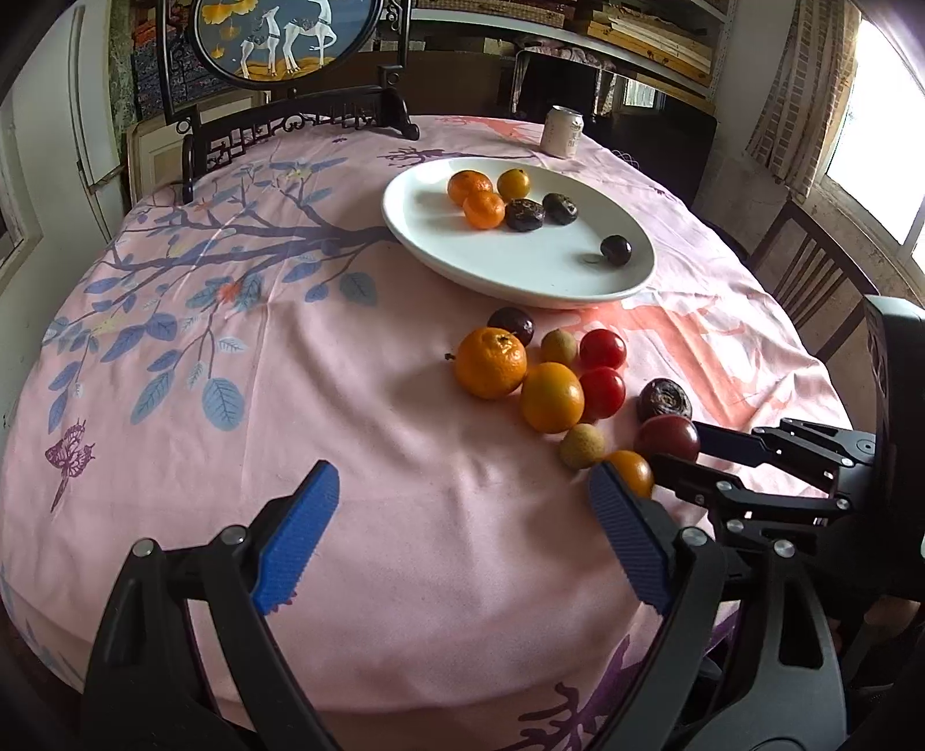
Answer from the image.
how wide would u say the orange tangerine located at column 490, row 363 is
Edge to edge, the orange tangerine located at column 490, row 363 spans 0.039 meters.
